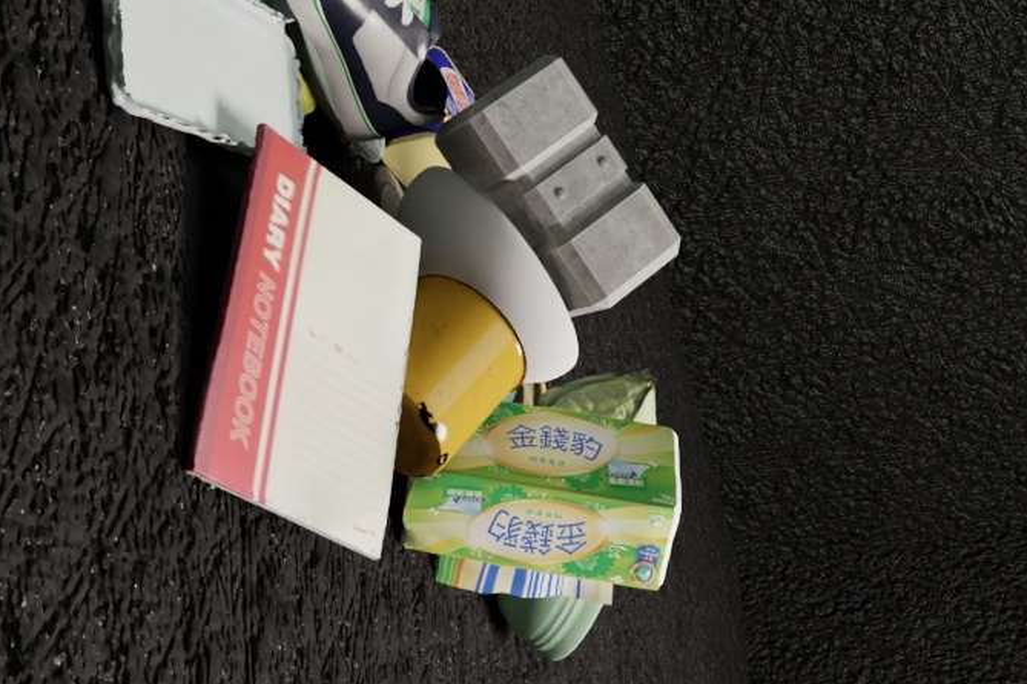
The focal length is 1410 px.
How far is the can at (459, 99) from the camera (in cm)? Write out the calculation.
Endpoints: (458, 69), (402, 189)
Physical size ≈ 10.9 cm
Size in the image = sqrt((458 - 402)^2 + (189 - 69)^2) = 132 px
Distance from the camera = focal length * physical size / size in the image = 1410 * 10.9 / 132 = 116.4 cm
